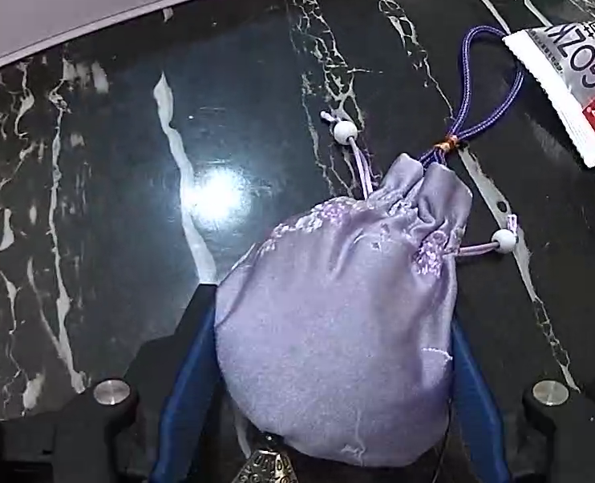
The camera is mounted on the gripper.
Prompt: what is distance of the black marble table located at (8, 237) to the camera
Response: 13.4 centimeters.

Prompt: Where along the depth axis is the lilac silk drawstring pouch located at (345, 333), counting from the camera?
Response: 9.8 centimeters.

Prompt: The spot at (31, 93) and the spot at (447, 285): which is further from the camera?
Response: The spot at (31, 93).

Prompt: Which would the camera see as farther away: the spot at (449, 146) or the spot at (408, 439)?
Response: The spot at (449, 146).

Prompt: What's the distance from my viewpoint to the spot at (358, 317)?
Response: 9.9 centimeters.

